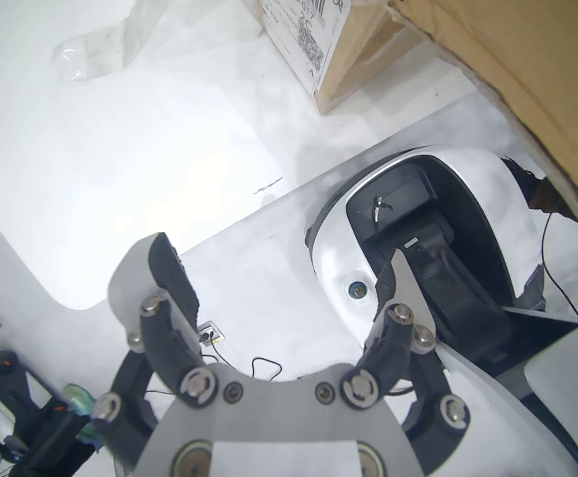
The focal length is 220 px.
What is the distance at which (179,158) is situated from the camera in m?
0.24

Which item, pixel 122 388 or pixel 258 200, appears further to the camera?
pixel 258 200

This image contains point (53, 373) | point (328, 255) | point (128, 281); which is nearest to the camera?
point (128, 281)

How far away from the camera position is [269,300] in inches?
38.48

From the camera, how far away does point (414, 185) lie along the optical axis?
613 millimetres

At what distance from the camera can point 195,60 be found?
20.8 centimetres

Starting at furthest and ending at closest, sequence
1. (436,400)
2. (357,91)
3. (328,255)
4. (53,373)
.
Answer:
(53,373) → (328,255) → (357,91) → (436,400)

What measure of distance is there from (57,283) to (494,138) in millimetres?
1335

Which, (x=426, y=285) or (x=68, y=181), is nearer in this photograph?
(x=68, y=181)

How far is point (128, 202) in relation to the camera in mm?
254

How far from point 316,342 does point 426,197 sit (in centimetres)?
77.0

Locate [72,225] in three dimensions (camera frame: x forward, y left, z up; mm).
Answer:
(264, 270, 20)

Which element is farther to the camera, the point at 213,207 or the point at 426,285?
the point at 426,285

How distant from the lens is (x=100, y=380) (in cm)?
115.7

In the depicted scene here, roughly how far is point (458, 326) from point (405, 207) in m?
0.36

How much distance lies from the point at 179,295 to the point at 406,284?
107 millimetres

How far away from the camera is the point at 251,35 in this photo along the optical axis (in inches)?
7.91

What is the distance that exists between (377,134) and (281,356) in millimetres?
1072

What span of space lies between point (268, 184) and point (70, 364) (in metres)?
1.68

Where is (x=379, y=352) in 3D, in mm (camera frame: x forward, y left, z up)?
(71, -33, -38)

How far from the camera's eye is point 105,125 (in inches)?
8.95

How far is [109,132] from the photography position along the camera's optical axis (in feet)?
0.75

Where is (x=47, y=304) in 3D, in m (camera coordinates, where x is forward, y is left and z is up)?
(1.032, 1.221, -0.333)
